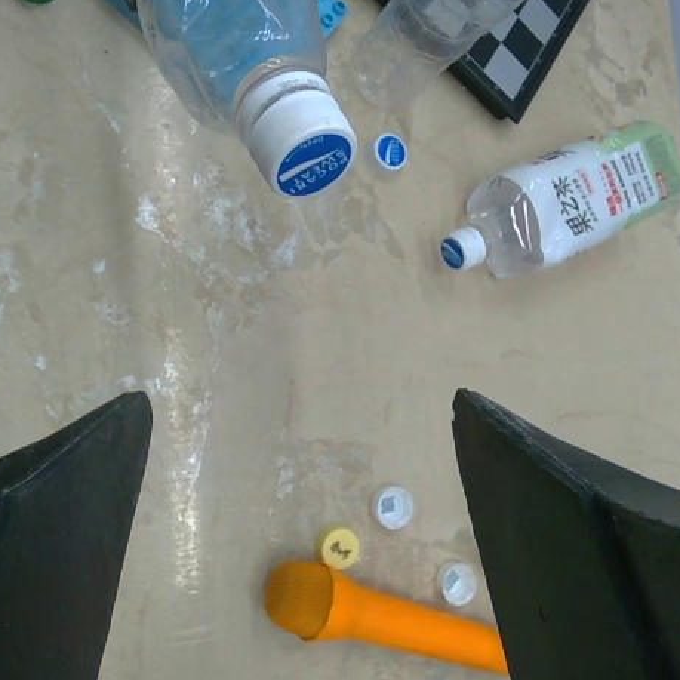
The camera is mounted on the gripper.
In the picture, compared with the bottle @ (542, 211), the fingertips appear lower.
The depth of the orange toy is 366mm.
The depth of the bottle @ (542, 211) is 429mm.
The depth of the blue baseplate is 435mm.
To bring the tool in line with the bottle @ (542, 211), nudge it right.
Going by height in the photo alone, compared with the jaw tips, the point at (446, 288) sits higher.
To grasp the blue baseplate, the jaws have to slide right.
